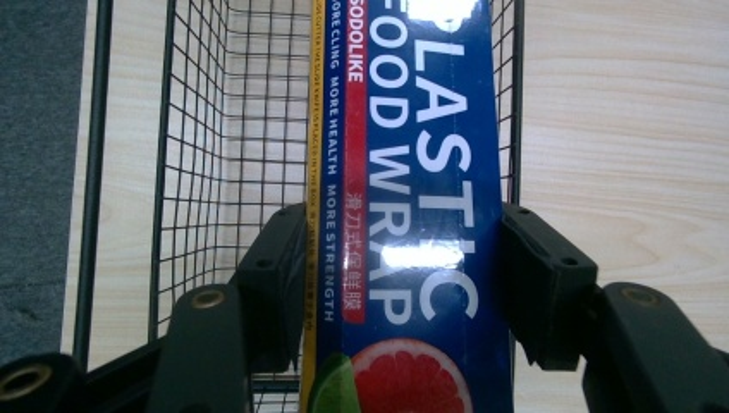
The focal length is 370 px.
Q: Quick sanity check: the point at <23, 131> more than 200 cm out from the camera? Yes or no?
A: No.
Q: Given the point at <322, 42> and the point at <24, 300>, return the one closer to the camera. Tell me briefly.
A: The point at <322, 42> is closest.
Q: Tell me by how much the point at <45, 231> is farther from the camera than the point at <594, 143>. I need it in cm. Tell me briefly.
A: Estimated 60.7 cm.
Q: what is distance of the point at <284, 191> to the camera
I need it in cm. Tell me briefly.
A: 22.8 cm, roughly.
